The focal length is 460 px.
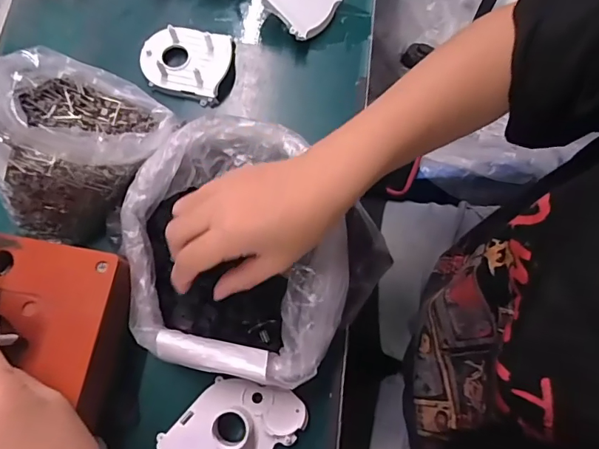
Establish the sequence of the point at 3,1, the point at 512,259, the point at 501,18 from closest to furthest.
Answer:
the point at 512,259 < the point at 501,18 < the point at 3,1

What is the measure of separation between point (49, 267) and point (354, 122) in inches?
9.09

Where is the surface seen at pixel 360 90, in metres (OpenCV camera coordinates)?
(0.056, -0.124, 0.429)

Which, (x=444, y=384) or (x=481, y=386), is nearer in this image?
(x=481, y=386)

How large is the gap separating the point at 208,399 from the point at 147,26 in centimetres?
37.0

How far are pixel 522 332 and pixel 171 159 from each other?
0.261m

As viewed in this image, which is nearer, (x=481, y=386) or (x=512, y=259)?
(x=512, y=259)

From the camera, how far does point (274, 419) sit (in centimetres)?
34.0

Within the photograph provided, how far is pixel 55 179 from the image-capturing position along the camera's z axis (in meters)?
0.328

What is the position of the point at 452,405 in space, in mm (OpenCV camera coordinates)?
(126, 149, 382)

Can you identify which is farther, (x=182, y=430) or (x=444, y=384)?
(x=444, y=384)

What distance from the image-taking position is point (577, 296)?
9.68 inches

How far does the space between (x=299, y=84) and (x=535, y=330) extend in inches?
11.37

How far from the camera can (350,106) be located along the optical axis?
0.429 m

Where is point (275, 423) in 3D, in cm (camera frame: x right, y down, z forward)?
(-1.8, 14.5, 33.8)

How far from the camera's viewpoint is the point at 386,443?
48.9 centimetres

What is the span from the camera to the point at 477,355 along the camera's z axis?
1.155 feet

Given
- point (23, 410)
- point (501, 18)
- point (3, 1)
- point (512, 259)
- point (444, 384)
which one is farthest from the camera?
point (3, 1)

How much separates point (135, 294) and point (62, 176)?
9.8 centimetres

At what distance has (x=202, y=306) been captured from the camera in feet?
1.157

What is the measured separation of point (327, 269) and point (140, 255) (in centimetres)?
13.4

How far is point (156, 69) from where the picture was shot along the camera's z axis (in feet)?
1.362

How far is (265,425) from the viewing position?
0.338m
